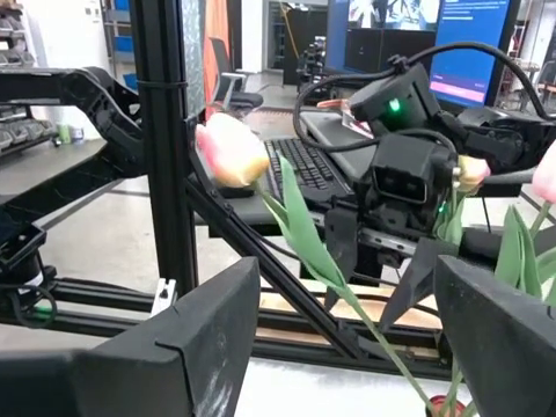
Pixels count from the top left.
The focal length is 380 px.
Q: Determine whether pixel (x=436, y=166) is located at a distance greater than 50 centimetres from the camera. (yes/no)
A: No
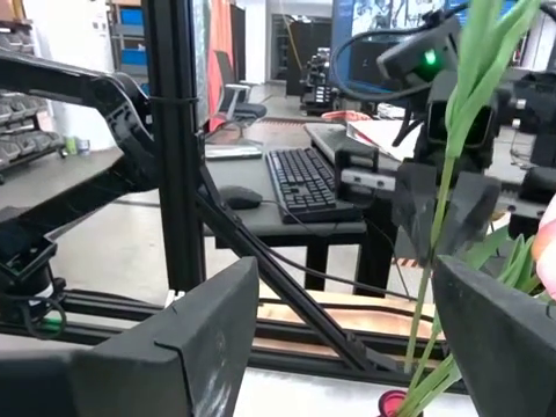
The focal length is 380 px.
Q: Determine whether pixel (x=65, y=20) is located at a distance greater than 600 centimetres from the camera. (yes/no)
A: No
